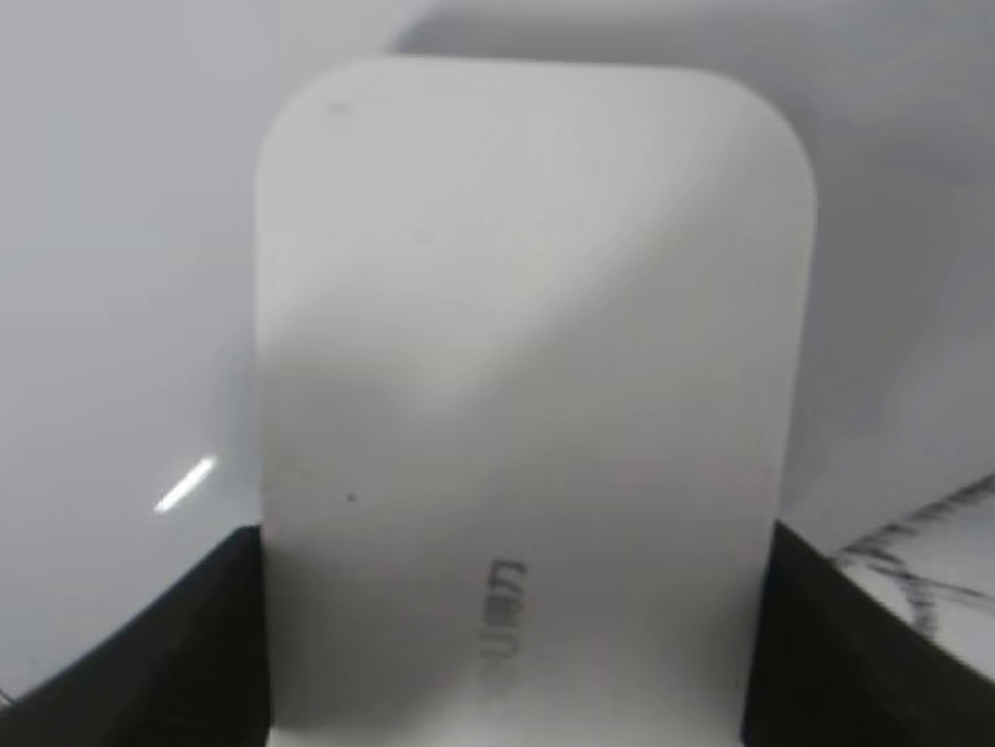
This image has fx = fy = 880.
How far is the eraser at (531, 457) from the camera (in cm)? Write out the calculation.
Physical size ≈ 5.9 cm
Opposite edges: (262, 457), (782, 457)
Size in the image = 782 - 262 = 520 px
Depth = focal length * physical size / size in the image = 880 * 5.9 / 520 = 10.0 cm
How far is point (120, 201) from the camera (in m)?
0.135
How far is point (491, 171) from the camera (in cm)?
9.3
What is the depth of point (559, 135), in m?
0.092
